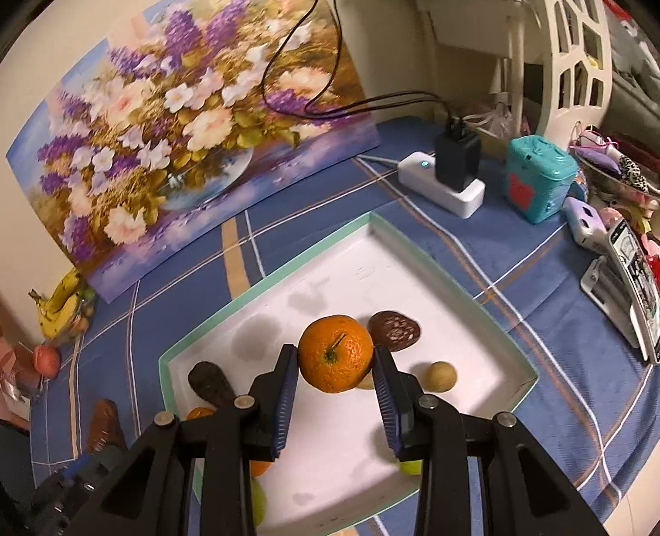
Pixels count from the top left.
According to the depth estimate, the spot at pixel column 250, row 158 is 0.367 metres from the camera.
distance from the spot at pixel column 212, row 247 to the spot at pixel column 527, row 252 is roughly 0.420 metres
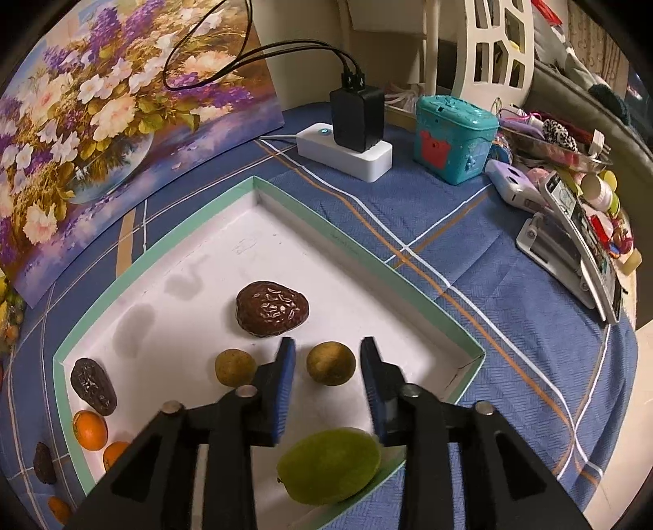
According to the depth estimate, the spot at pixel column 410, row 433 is 0.064 metres from the camera.
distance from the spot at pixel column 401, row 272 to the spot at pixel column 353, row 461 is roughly 0.135 metres
